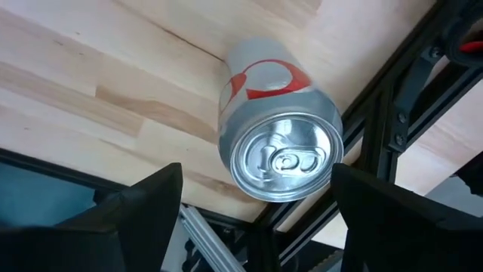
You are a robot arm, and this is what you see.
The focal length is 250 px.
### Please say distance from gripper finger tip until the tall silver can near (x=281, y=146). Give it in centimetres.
Approximately 1.6 cm.

